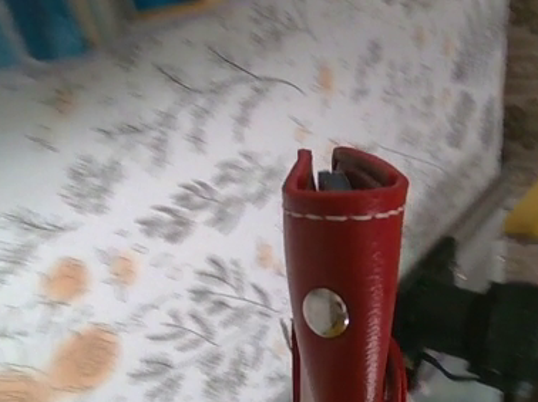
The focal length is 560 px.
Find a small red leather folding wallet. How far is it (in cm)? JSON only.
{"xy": [342, 219], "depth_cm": 6.9}
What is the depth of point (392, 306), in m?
0.08
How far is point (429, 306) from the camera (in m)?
0.49
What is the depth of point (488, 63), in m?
0.59
